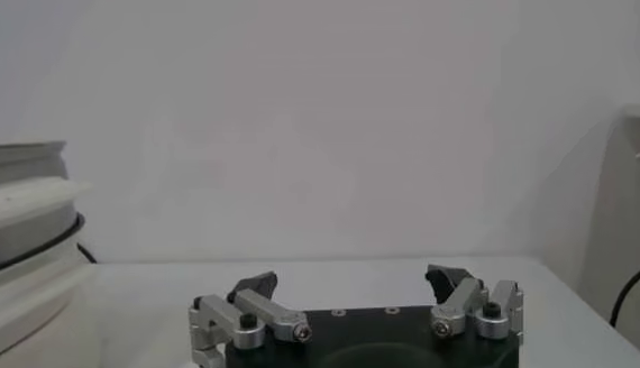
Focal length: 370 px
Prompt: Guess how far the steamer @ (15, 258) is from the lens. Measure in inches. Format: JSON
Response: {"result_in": 9.9}

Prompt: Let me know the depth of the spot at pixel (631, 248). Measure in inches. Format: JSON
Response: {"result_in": 21.1}

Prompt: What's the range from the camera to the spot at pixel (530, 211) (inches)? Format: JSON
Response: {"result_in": 21.6}

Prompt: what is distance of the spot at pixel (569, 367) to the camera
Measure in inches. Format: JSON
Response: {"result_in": 12.5}

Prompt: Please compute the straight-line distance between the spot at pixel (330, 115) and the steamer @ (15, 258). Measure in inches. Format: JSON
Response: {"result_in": 15.6}

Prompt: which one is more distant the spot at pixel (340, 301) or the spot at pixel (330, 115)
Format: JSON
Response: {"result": "spot at pixel (330, 115)"}

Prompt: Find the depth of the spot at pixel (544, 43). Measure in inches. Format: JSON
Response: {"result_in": 19.2}

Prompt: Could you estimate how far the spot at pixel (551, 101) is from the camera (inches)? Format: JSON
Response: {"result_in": 19.9}

